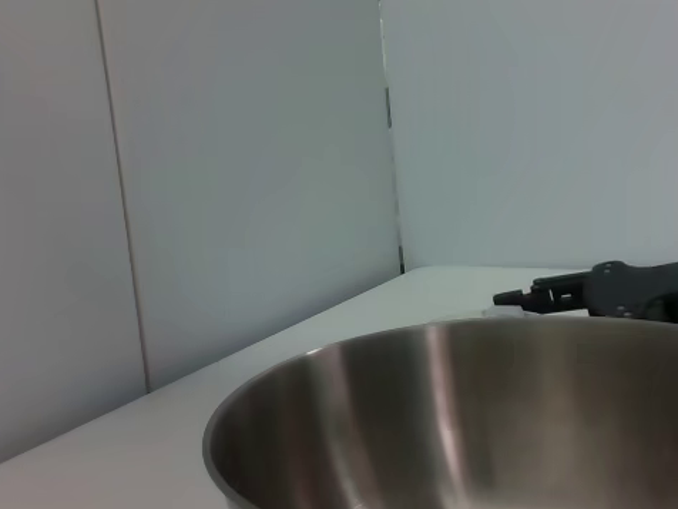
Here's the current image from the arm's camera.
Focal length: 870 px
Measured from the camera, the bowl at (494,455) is 40.6 cm away.
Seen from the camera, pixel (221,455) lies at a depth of 30.5 cm.
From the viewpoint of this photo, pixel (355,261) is 88.4 cm away.
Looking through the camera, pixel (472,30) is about 88.7 cm away.
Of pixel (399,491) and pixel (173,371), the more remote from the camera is pixel (173,371).
